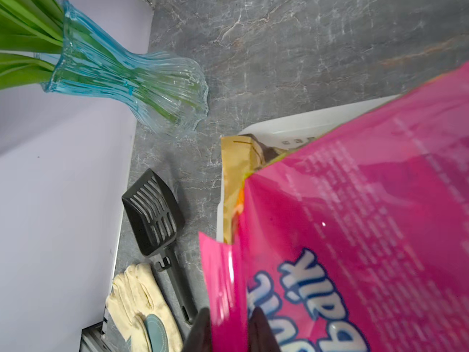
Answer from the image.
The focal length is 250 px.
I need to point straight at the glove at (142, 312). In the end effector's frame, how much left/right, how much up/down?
Left: 14.8cm, down: 28.0cm
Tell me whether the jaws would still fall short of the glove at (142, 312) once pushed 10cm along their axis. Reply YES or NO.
YES
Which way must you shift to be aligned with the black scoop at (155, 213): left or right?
Left
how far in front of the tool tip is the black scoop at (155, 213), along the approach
27.8cm
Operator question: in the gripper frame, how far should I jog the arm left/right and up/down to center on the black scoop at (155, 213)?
Left: 12.1cm, down: 13.1cm
